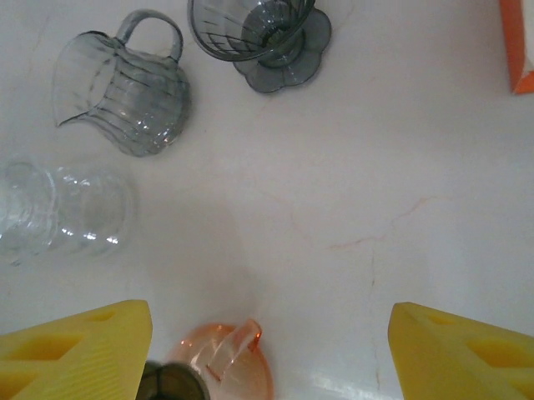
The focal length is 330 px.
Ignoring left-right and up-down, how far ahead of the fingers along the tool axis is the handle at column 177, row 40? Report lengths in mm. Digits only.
286
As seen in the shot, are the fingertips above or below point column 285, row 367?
above
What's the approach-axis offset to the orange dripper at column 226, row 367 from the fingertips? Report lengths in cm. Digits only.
8.3
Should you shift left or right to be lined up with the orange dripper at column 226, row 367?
left
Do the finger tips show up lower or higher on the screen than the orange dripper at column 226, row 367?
higher
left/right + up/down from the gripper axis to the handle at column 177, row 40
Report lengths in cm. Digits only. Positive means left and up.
[9.1, 6.9]
